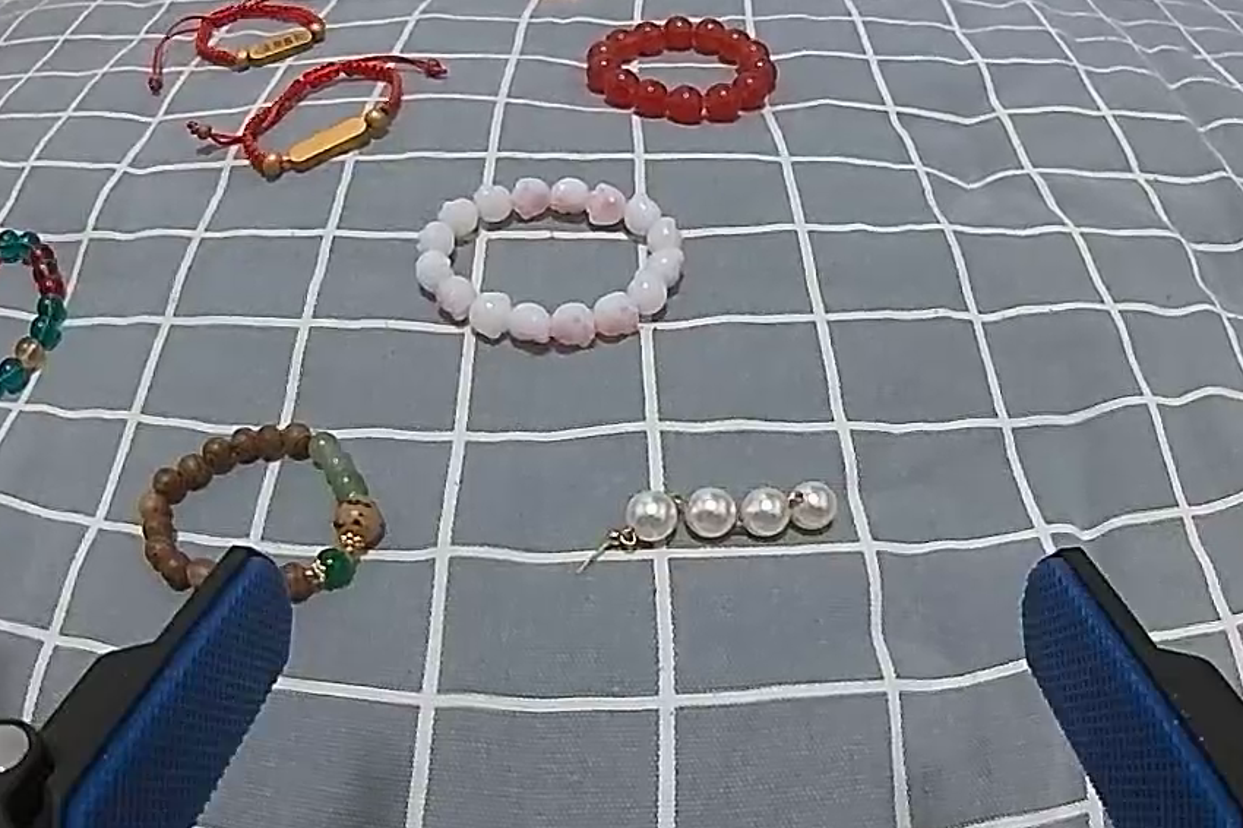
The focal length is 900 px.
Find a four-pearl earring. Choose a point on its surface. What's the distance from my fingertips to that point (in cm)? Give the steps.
Where the fingertips would meet: pixel (671, 557), depth ≈ 12.9 cm
Four-pearl earring: pixel (711, 515), depth ≈ 20.1 cm
Ahead = object depth - fingertip depth = 20.1 - 12.9 = 7.2 cm
Right of the fingertips ≈ 1.0 cm
Down from the fingertips ≈ 1.0 cm
Straight-line distance = √(ahead² + right² + down²) = √(7.2² + 1.0² + 1.0²) = 7.3 cm
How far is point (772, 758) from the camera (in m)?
0.17
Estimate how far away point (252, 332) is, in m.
0.24
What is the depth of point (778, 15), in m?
0.39
